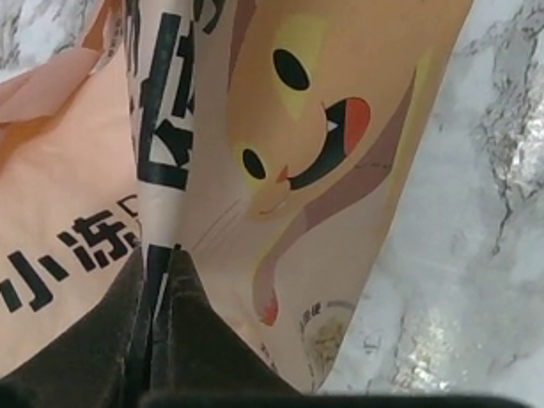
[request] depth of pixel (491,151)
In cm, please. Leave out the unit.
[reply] 27.6
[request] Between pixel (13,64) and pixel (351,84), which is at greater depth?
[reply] pixel (13,64)
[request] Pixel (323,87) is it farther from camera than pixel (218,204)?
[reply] yes
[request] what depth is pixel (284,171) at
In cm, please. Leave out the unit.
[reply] 17.0
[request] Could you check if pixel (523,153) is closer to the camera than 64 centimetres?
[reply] yes
